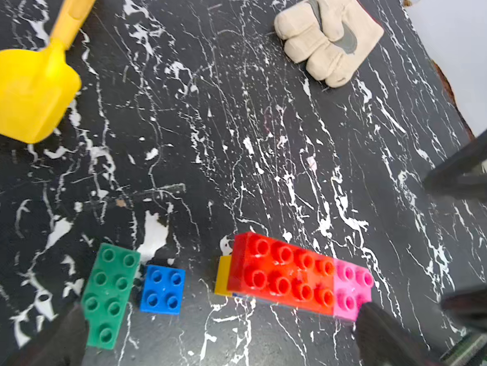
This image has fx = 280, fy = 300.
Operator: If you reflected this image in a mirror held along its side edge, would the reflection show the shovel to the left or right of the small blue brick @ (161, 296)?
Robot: Right
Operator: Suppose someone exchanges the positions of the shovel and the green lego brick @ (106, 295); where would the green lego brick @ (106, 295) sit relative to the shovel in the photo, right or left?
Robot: Left
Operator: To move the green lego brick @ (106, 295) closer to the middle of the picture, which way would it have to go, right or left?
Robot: Right
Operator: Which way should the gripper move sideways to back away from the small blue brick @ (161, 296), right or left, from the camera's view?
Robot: Right
